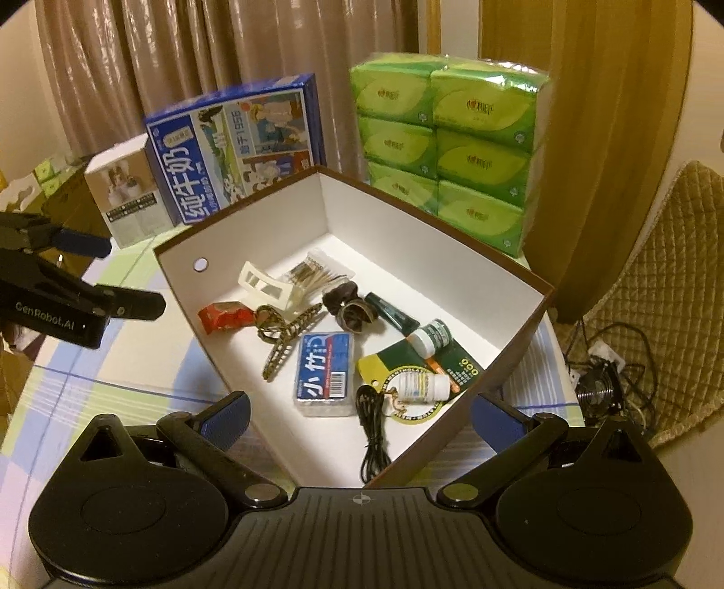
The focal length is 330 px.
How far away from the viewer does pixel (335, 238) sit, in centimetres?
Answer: 50.5 centimetres from the camera.
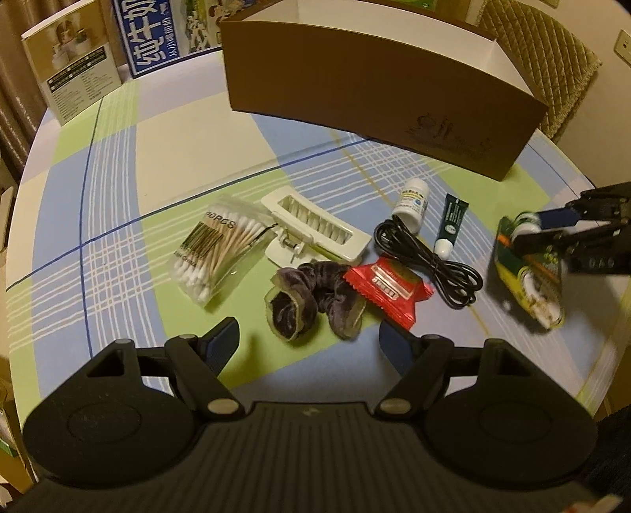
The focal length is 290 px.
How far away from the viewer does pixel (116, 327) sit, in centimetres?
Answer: 19.2 centimetres from the camera.
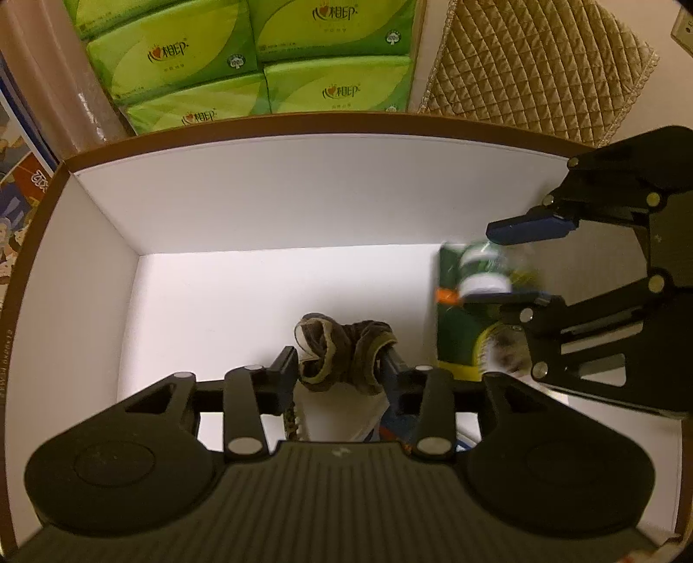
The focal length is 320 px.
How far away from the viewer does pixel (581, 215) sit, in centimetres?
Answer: 12.8 centimetres from the camera.
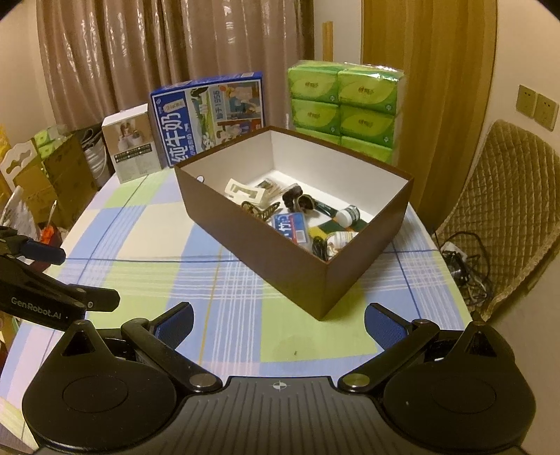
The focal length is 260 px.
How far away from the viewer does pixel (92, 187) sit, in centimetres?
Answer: 127.3 centimetres from the camera.
